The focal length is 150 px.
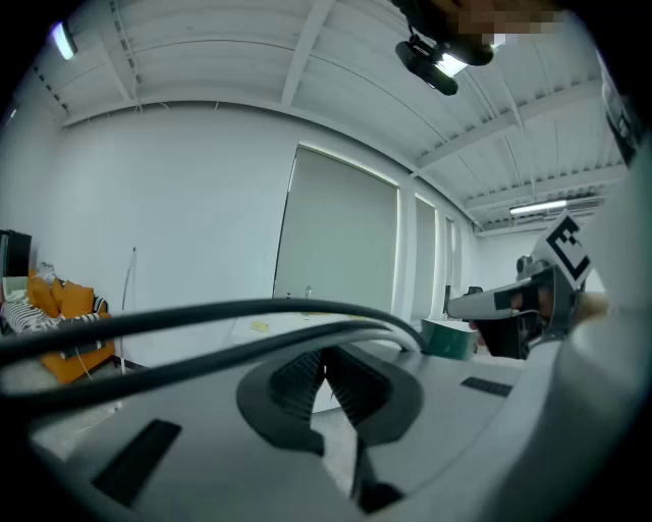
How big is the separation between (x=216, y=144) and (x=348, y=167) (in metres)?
1.469

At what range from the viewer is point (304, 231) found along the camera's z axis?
1.505 m

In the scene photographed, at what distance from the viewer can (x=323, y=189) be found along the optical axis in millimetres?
1596

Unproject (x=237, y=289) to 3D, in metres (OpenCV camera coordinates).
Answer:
(-0.698, 0.224, 1.103)

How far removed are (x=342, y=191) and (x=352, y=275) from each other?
98.8cm

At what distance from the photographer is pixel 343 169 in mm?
1707

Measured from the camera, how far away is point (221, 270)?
105.8 cm

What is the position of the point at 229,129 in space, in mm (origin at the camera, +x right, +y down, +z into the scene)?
(-925, -1250, 1057)

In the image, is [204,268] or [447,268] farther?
[447,268]

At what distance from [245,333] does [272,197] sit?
106.8 centimetres

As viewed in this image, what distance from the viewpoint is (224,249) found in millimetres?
1071

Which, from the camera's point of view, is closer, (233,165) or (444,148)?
(233,165)

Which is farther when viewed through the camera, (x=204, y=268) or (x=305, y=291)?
(x=305, y=291)

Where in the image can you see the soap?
[260,327]

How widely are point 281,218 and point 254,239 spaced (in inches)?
11.32

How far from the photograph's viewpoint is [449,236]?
246.7cm

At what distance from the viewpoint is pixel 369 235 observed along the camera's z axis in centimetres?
182.0

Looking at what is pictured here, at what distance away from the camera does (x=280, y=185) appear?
1.259 metres
